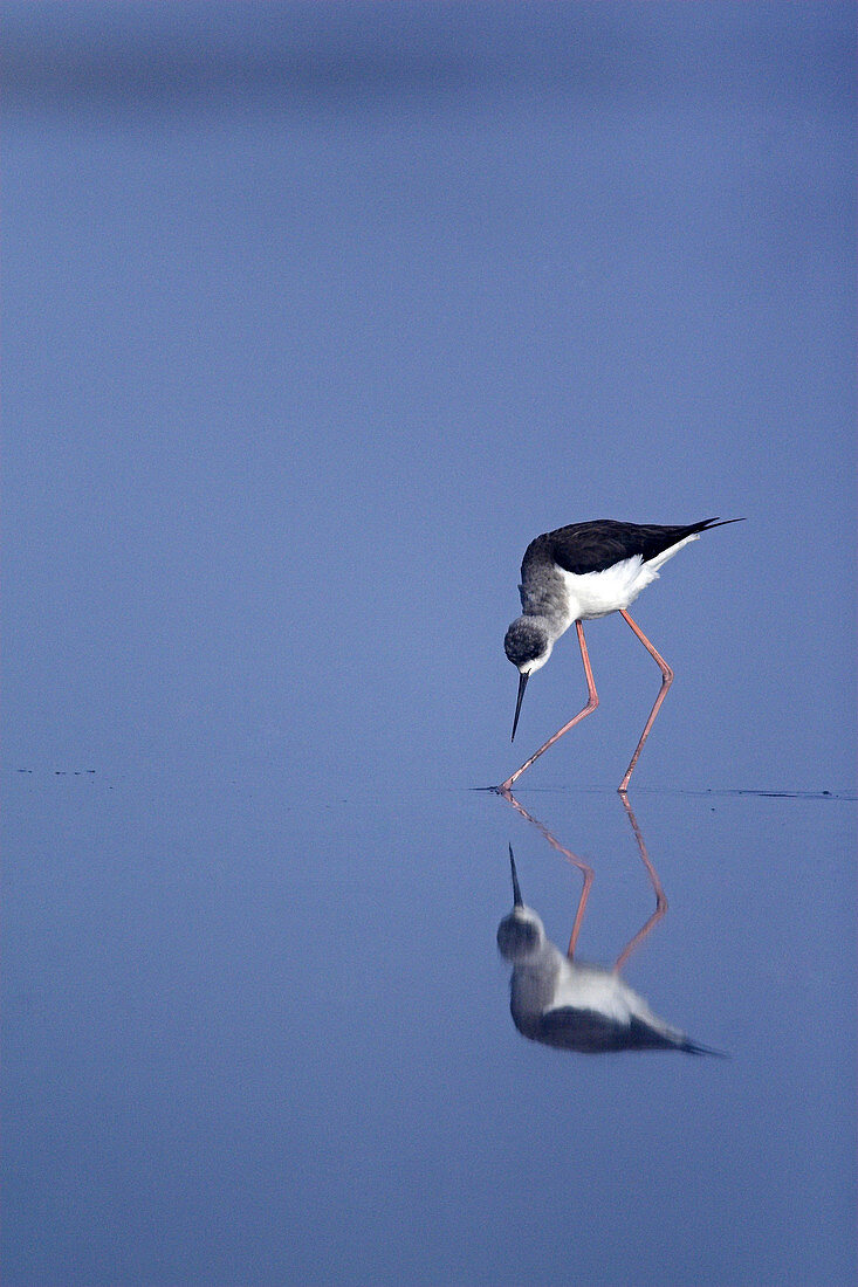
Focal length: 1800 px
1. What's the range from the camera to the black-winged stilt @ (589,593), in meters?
The depth is 1.820 meters.
